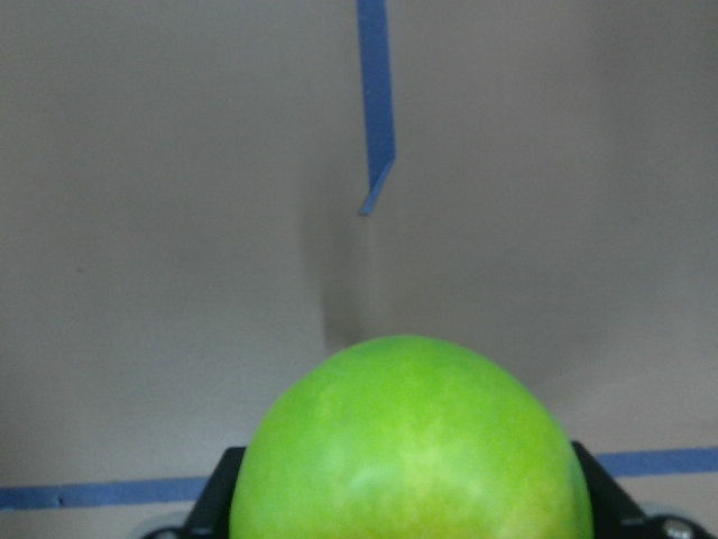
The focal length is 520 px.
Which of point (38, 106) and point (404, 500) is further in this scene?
point (38, 106)

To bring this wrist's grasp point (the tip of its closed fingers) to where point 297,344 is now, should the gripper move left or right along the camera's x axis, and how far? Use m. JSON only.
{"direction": "left", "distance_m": 0.035}

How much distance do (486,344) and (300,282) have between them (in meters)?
0.07

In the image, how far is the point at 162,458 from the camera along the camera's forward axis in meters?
0.20

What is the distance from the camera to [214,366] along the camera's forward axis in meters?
0.19

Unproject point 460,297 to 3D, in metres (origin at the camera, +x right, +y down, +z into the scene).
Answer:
(0.035, 0.010, 0.183)

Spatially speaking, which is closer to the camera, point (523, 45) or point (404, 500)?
point (404, 500)

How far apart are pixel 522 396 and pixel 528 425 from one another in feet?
0.04

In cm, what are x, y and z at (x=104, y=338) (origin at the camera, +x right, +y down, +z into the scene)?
(-9.5, 2.6, 19.3)

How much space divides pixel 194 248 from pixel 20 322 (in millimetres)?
74

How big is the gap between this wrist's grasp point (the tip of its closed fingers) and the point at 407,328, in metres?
0.04

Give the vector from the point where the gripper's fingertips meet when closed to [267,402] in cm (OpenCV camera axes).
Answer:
(-4.6, -0.9, 3.3)

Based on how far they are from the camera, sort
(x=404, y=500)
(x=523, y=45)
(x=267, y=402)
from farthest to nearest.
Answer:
(x=267, y=402), (x=523, y=45), (x=404, y=500)

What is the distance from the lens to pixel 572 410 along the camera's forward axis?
18.6cm

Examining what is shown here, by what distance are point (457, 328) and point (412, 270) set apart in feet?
0.09

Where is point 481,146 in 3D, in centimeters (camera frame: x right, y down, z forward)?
(4.1, -4.2, 17.6)

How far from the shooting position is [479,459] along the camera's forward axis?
125mm

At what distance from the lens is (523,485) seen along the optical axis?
0.12m

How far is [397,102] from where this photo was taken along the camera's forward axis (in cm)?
17.6

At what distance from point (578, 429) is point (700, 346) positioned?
0.05 m

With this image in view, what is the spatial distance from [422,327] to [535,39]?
0.338 feet

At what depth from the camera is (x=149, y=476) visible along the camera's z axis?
0.20m

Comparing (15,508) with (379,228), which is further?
(15,508)

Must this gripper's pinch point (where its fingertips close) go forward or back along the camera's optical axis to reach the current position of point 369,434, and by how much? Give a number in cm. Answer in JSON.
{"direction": "back", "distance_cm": 3.3}

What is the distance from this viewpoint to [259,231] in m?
0.18

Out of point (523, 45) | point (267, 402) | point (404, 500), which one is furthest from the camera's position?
point (267, 402)

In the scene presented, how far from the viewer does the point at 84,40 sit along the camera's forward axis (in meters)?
0.18
